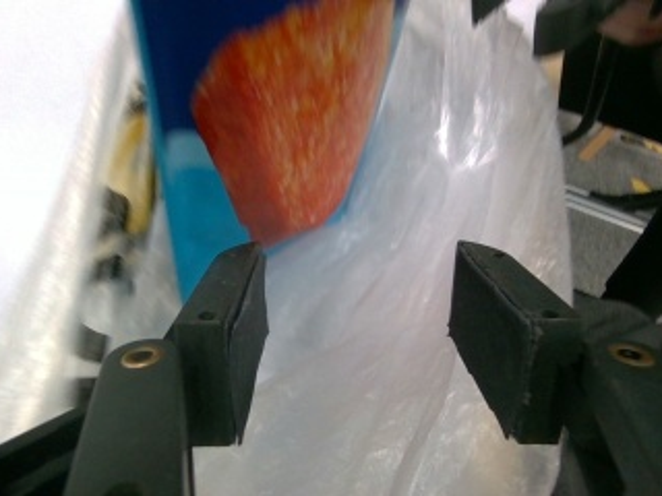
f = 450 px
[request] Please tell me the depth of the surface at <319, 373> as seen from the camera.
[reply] 0.163m
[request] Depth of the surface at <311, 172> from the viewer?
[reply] 0.136m
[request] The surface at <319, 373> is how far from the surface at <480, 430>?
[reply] 0.062m
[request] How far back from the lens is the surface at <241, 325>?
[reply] 0.079m
